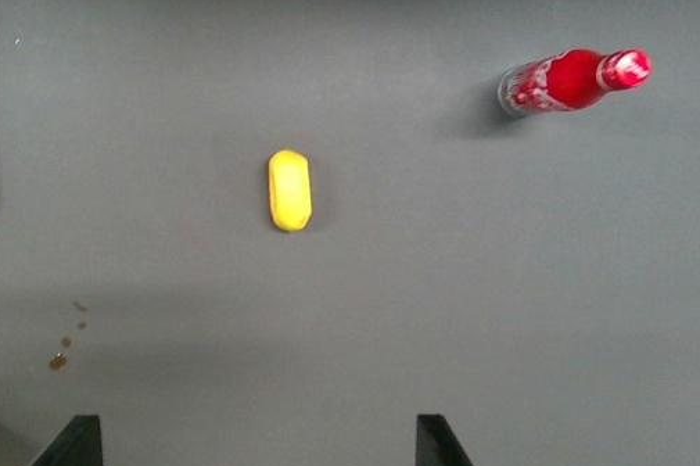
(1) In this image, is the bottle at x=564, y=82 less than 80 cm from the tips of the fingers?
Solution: yes
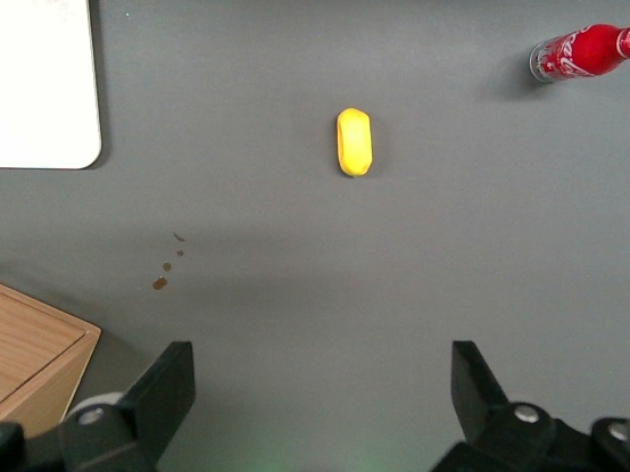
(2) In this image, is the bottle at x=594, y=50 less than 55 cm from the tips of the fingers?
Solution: yes
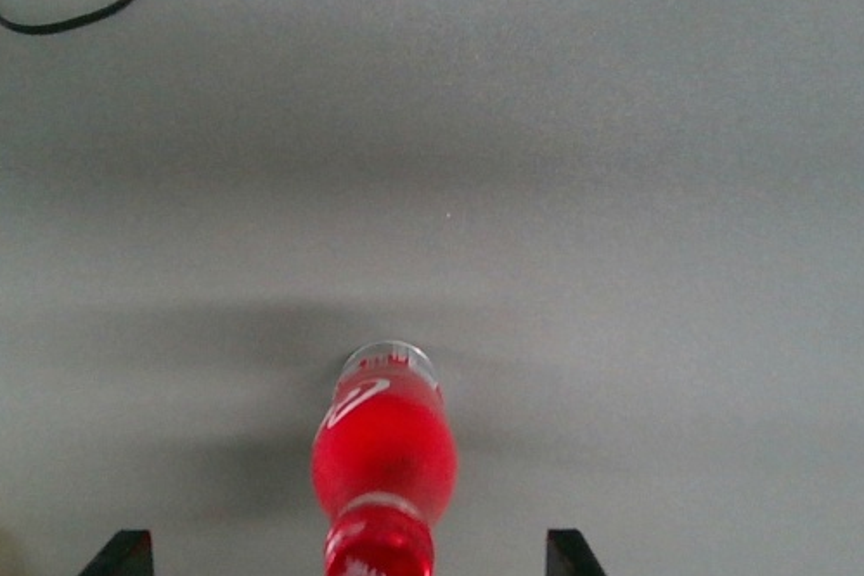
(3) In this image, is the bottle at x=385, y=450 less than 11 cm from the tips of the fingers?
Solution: yes
